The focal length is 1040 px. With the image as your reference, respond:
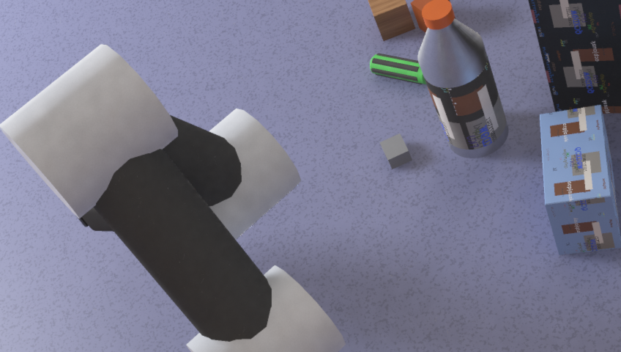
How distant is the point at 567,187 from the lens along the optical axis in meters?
0.962

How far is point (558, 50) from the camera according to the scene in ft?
3.461

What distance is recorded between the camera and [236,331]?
0.813m

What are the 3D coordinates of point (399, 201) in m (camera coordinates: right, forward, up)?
(0.097, 1.129, -0.027)

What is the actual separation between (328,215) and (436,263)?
148 mm

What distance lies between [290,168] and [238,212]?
0.060 metres

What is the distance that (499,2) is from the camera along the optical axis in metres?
1.276

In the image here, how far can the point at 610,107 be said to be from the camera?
1.100 m

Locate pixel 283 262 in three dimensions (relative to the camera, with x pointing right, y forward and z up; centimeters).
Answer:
(-3.0, 113.0, -9.4)

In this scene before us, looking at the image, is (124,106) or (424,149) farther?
(424,149)

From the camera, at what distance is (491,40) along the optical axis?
123.9 centimetres

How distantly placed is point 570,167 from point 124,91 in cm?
44.5

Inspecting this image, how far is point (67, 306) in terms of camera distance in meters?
1.196

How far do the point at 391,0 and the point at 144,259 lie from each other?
60.4 centimetres

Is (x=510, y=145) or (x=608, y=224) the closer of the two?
(x=608, y=224)

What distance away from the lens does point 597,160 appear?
97.0 centimetres

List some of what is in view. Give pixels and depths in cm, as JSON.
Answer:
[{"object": "bottle", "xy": [461, 83], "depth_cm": 104.7}, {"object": "box", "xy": [579, 180], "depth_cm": 96.2}]

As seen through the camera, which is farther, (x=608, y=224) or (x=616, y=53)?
(x=616, y=53)
